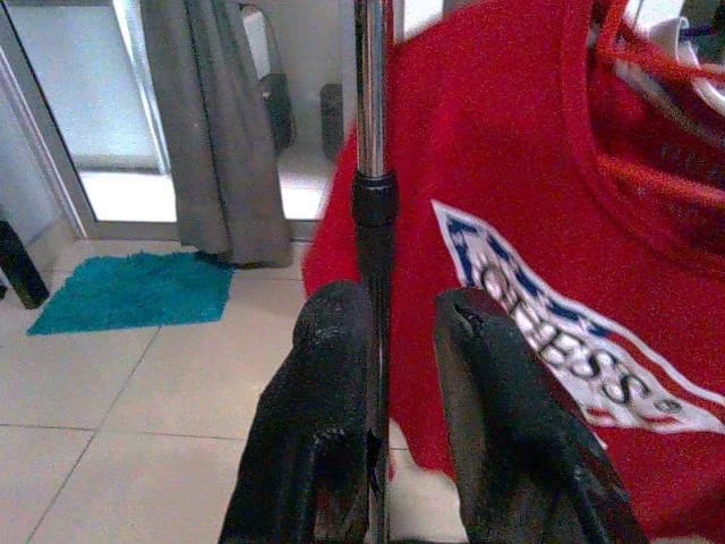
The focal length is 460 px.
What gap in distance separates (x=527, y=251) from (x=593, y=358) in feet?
0.316

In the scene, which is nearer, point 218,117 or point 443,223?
point 443,223

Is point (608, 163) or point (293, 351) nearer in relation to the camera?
point (293, 351)

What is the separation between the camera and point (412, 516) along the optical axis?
2.623 ft

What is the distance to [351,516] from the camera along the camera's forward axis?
0.066 m

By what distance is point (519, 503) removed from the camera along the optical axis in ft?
0.204

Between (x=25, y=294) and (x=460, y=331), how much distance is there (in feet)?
4.722

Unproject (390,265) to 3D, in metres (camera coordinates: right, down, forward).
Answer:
(0.016, -0.004, 0.304)

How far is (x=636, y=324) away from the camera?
294mm

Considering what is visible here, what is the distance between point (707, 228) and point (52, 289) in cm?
147.4

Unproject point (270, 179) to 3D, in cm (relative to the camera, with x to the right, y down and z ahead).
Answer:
(-23.7, -22.6, 112.8)

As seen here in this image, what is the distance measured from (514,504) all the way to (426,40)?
272 mm

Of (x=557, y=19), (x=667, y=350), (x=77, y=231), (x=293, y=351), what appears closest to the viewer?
(x=293, y=351)

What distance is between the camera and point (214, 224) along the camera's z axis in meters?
1.153

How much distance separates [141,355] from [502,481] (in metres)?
1.177

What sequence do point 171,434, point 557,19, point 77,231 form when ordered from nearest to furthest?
point 557,19, point 171,434, point 77,231

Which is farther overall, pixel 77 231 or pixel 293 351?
pixel 77 231

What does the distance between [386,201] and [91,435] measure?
95.6 cm

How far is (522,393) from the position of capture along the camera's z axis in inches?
2.55

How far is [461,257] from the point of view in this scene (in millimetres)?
352

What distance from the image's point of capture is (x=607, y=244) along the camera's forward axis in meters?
0.268

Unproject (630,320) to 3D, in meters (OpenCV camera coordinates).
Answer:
(0.171, 0.032, 0.295)

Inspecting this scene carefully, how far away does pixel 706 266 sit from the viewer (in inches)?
9.80
